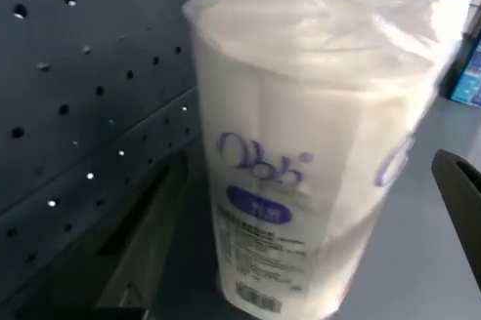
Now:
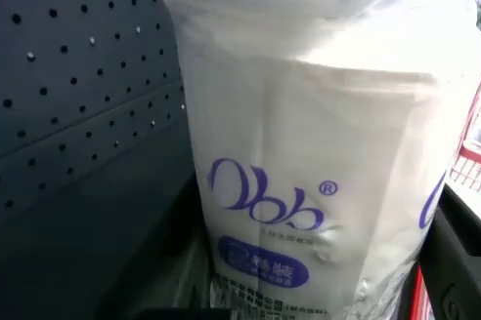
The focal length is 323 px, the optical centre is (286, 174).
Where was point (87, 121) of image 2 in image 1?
[143, 122]
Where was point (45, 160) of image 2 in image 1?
[103, 173]
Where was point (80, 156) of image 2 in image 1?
[137, 164]
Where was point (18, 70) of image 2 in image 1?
[73, 66]
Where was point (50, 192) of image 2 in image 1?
[109, 209]
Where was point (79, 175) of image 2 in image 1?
[137, 185]
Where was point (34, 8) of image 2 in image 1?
out of view
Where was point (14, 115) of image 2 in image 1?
[70, 123]
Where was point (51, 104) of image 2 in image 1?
[108, 106]
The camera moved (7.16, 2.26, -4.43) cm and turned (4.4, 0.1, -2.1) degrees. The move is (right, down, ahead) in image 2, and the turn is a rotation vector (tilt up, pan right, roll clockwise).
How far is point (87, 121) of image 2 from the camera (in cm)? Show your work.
In image 1: (143, 122)
Lens distortion: small
With the camera's turn undone = (143, 122) rotated by (-4.4, -0.1, 2.1) degrees = (145, 142)
Shift in x = 145 - 87 = 58 px
Pixels from centre = 145 - 286 = -141 px
Depth = (focal length * move right - pixels from centre * move ahead) / shift = (323 * 7.16 - (-141) * (-4.43)) / 58 = (2312.68 - 624.63) / 58 = 1688.05 / 58 = 29.1 cm
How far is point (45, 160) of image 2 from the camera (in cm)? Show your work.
In image 1: (103, 173)
Lens distortion: small
With the camera's turn undone = (103, 173) rotated by (-4.4, -0.1, 2.1) degrees = (102, 191)
Shift in x = 102 - 45 = 57 px
Pixels from centre = 102 - 286 = -184 px
Depth = (focal length * move right - pixels from centre * move ahead) / shift = (323 * 7.16 - (-184) * (-4.43)) / 57 = (2312.68 - 815.12) / 57 = 1497.56 / 57 = 26.3 cm
